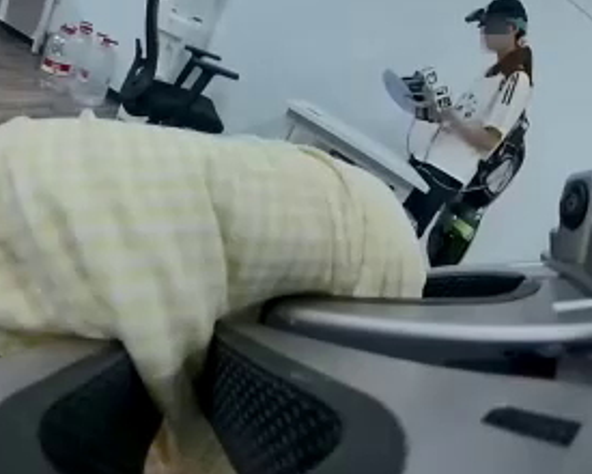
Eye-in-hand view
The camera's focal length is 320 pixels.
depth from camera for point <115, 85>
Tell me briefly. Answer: About 1.99 m.
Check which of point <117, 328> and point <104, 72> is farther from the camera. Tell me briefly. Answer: Point <104, 72> is the farther one.
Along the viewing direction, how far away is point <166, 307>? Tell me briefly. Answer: That's 0.09 m.
